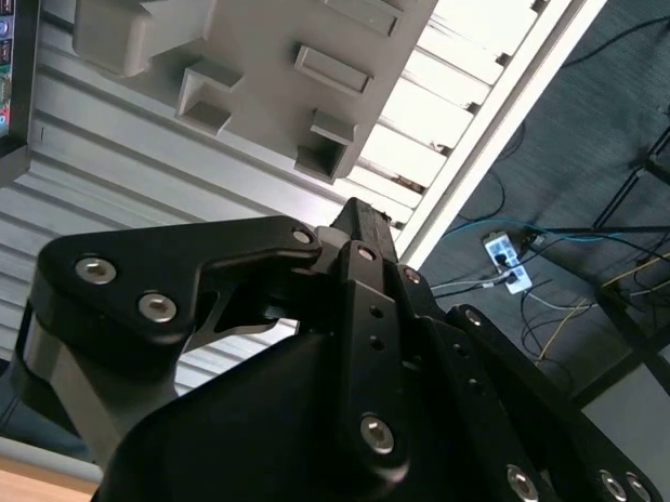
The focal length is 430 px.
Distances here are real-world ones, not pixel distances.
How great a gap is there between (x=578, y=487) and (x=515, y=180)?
1.29m

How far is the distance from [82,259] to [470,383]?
0.253 feet

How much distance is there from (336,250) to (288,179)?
25.9cm

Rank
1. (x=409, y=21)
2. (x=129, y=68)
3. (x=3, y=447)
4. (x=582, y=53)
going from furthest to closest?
1. (x=582, y=53)
2. (x=3, y=447)
3. (x=409, y=21)
4. (x=129, y=68)

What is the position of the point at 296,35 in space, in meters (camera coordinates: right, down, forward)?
(-0.028, -0.156, 0.307)

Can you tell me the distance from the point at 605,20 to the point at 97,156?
46.56 inches

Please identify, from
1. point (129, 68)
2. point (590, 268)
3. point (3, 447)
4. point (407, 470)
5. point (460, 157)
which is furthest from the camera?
point (590, 268)

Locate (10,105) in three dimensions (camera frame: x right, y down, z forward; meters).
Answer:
(-0.255, -0.114, 0.329)

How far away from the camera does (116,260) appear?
7.9 cm

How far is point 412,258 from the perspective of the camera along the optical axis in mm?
413

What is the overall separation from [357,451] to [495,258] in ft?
4.61

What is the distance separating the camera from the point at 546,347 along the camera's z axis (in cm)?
157.6

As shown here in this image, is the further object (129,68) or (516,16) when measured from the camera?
(516,16)

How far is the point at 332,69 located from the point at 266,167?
103 millimetres

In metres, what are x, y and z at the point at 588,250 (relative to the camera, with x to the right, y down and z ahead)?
(0.788, -0.002, 1.328)

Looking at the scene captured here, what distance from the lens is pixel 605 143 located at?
1179 mm

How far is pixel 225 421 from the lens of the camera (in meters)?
0.06

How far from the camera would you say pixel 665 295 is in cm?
140.9

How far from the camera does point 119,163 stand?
0.37 m

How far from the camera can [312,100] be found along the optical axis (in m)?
0.33

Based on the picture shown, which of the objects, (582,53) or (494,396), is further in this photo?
(582,53)

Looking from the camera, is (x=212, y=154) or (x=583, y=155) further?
(x=583, y=155)

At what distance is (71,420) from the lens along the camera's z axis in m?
0.07
